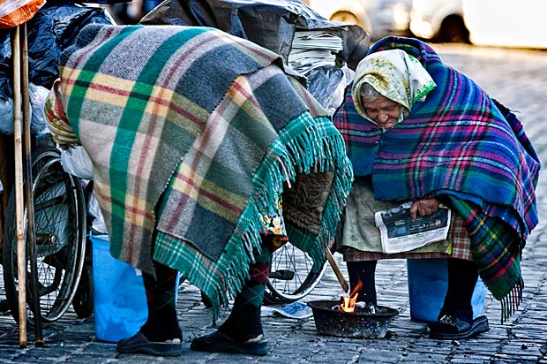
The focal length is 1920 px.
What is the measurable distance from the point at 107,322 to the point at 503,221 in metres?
2.06

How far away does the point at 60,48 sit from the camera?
986cm

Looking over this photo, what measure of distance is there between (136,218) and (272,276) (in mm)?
3299

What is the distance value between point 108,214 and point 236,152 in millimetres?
675

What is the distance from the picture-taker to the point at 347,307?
32.4ft

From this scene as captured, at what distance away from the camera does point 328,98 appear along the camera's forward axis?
1106 cm

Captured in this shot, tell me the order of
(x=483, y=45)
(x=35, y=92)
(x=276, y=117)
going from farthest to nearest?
(x=483, y=45) → (x=35, y=92) → (x=276, y=117)

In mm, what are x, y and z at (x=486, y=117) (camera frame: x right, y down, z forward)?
(1096, -329, 9906)

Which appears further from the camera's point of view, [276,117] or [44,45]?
[44,45]

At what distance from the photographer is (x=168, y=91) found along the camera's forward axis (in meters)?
8.03

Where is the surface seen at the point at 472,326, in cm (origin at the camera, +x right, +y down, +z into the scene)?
(104, 75, 1005)

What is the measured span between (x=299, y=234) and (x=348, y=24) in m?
2.42

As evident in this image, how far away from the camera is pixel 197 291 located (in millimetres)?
12085

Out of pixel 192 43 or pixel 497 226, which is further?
pixel 497 226

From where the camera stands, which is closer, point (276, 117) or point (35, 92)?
point (276, 117)

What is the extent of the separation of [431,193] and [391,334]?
2.59 feet

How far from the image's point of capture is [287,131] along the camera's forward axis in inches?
315

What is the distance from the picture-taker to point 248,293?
8.94 meters

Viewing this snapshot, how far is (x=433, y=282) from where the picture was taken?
10518 mm

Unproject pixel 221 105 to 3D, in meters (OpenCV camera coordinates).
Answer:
(-0.21, -0.32, 8.00)

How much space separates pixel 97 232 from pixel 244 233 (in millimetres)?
1728

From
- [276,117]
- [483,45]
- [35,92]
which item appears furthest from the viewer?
[483,45]

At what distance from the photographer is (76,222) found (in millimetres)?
10374
